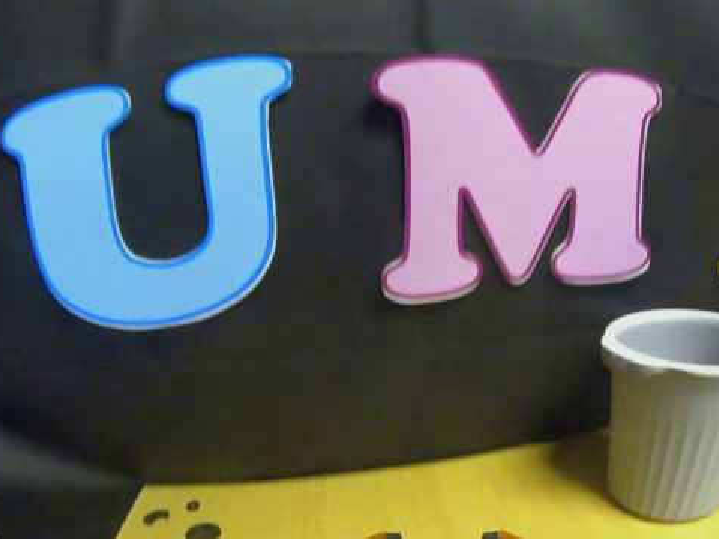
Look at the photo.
From the lens, pixel x=655, y=132 is about forty-four centimetres away.
From the lens, pixel x=478, y=218 is about forty-five centimetres away.
From the lens, pixel x=356, y=132 is about forty-three centimetres away.
From the lens, pixel x=376, y=310 is about forty-eight centimetres away.
From the lens, pixel x=421, y=125 is about forty-three centimetres away.
From the lens, pixel x=475, y=385 is about fifty-one centimetres away.
As the crow flies, pixel x=475, y=385 to pixel x=655, y=132 is thirty-nine centimetres.
